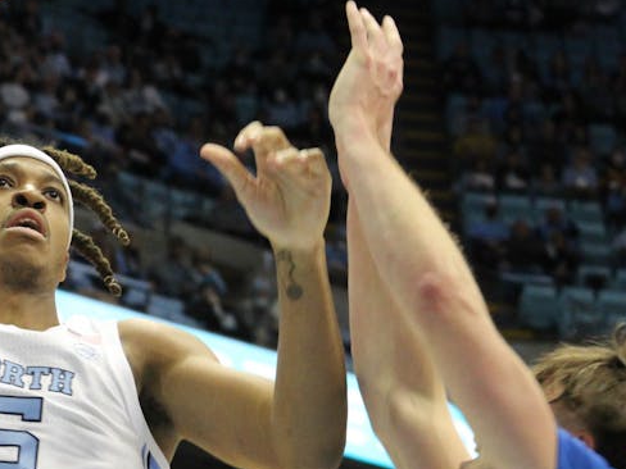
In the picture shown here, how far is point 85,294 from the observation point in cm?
1083

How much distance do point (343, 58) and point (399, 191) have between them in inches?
633

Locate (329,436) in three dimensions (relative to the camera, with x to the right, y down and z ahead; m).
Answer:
(0.03, 0.36, 3.05)

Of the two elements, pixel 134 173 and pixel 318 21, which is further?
pixel 318 21

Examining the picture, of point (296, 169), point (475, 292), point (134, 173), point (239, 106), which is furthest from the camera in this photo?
point (239, 106)

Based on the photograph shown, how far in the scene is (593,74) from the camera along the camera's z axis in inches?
738

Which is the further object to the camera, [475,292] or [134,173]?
[134,173]

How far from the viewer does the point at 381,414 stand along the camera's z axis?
3.20m

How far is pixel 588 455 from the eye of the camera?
228 cm

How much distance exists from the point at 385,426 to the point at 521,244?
12018 mm

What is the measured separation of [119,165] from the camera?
531 inches

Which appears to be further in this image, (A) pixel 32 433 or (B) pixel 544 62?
(B) pixel 544 62

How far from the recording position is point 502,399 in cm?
219

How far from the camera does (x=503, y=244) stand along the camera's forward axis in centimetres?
1513

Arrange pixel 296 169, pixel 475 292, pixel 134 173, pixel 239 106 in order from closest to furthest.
pixel 475 292
pixel 296 169
pixel 134 173
pixel 239 106

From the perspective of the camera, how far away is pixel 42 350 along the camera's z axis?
10.6ft

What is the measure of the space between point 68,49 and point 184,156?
2.62 metres

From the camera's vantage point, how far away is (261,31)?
1926 centimetres

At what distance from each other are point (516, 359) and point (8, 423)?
3.84 feet

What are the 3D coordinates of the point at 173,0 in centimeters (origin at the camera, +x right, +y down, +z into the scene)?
(-154, -260, 1931)

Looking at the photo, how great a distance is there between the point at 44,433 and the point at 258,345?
8.49m

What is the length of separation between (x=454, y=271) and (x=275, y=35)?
658 inches

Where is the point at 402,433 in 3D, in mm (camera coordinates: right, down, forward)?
(161, 360, 3140)
